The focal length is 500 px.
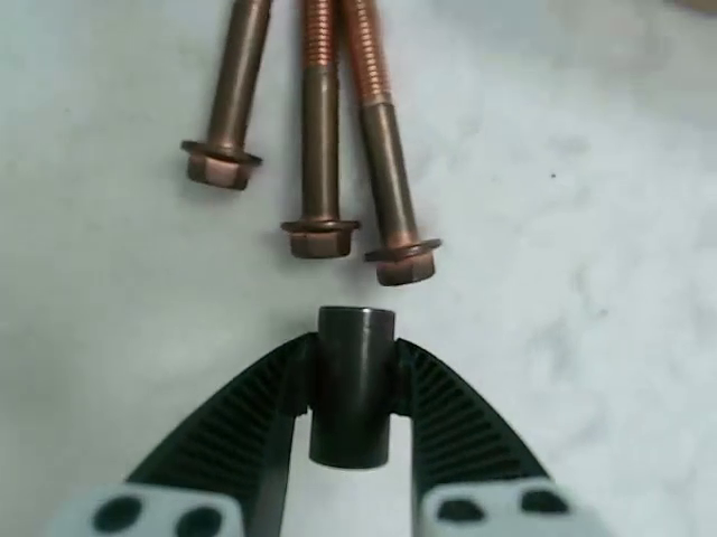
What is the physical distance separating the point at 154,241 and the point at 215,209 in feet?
0.067

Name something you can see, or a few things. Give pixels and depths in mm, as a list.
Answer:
- sleeve (350, 408): 114 mm

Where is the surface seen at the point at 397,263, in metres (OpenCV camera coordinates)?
(0.007, -0.001, 0.132)

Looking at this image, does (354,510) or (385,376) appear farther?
(354,510)

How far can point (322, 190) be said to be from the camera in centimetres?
13.3

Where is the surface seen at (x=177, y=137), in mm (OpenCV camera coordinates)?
(-54, -37, 143)

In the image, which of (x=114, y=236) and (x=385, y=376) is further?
(x=114, y=236)

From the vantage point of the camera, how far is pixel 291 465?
15.6 cm

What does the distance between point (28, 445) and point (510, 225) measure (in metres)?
0.162

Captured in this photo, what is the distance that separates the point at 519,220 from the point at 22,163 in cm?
14.2

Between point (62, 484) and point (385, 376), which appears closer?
point (385, 376)

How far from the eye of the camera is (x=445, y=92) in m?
0.139

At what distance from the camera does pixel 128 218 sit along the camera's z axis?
146 millimetres

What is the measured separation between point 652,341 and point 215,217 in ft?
0.428

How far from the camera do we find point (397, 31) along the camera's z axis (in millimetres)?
137

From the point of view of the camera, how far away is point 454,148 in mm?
141

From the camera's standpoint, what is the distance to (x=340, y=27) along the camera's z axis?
0.135 meters

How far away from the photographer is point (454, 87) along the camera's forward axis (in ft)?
0.455
